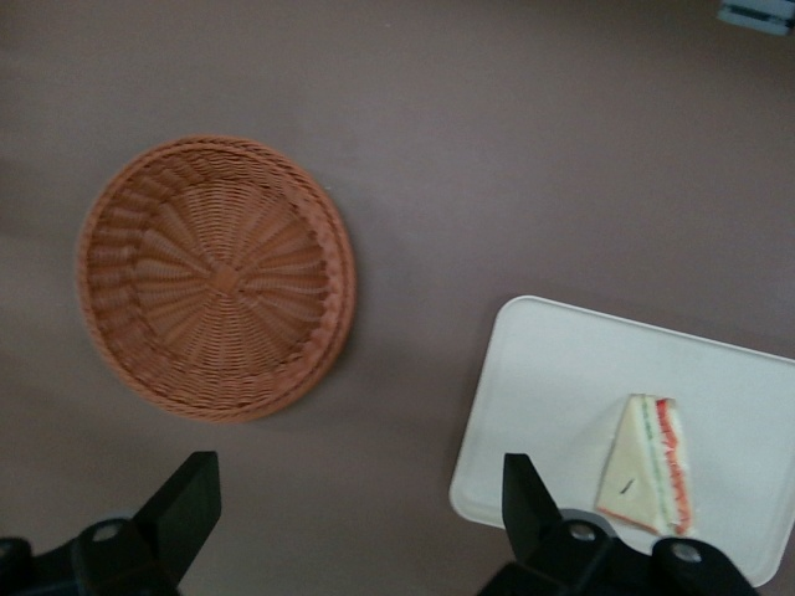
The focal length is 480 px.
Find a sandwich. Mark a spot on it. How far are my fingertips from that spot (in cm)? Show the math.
Where the fingertips would meet: pixel (365, 458), depth ≈ 16.3 cm
Sandwich: pixel (649, 466), depth ≈ 53.9 cm
Forward = object depth − fingertip depth = 53.9 − 16.3 = 37.6 cm
Right of the fingertips ≈ 29.2 cm
Down from the fingertips ≈ 13.0 cm
Distance = √(forward² + right² + down²) = √(37.6² + 29.2² + 13.0²) = 49.3 cm
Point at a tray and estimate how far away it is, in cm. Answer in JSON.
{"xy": [545, 373], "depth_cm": 53.5}
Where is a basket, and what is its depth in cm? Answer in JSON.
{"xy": [219, 276], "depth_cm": 52.7}
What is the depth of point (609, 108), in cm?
50.7
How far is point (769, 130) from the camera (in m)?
0.502
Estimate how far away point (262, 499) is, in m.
0.567
